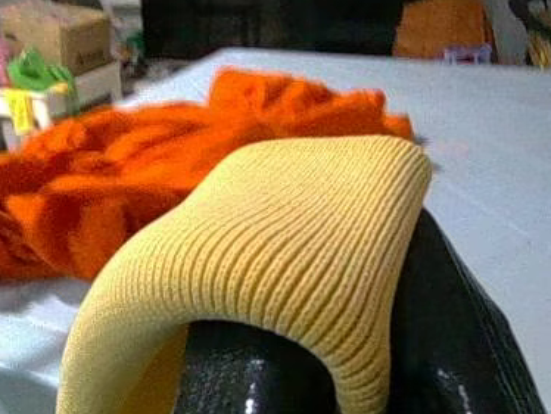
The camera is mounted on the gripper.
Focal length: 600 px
For this image, determine the depth of point x=39, y=302.
Options: 3.4 in | 5.3 in | 13.4 in | 8.4 in
-> 13.4 in
what is distance of point x=398, y=201 to the camera
Options: 3.0 in | 6.3 in | 1.4 in
-> 3.0 in
Checking: how far is point x=153, y=258 from my camera right now?
Options: 1.8 in | 5.1 in | 3.6 in | 2.5 in
-> 2.5 in
Give me the depth of point x=177, y=273.
Options: 2.5 in | 1.3 in | 4.7 in | 0.7 in
-> 2.5 in
Going by depth from the camera, is point x=31, y=176 the nearer one relative to point x=286, y=220?
Options: Yes | No
-> No
Estimate the true distance between point x=31, y=176 and point x=78, y=136.
Options: 2.0 in | 3.4 in
-> 2.0 in
